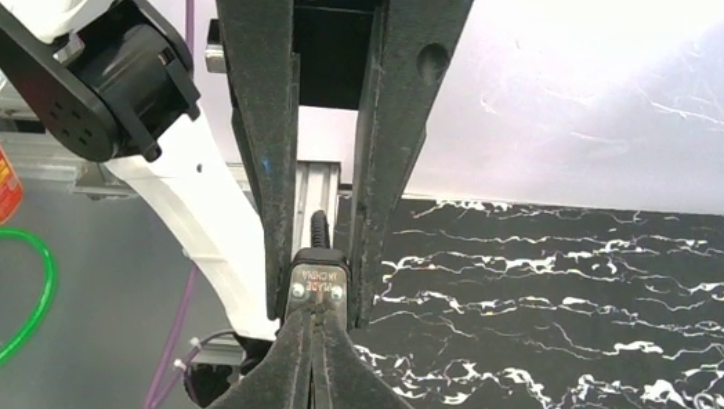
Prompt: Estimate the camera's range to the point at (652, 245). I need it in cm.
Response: 77.3

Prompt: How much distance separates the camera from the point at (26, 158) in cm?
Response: 81.2

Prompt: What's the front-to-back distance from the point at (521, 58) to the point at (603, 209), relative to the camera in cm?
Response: 11.2

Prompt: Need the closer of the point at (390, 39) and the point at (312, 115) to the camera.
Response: point at (390, 39)

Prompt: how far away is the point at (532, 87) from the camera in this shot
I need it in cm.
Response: 72.8

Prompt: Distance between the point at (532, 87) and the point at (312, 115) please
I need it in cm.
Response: 26.7

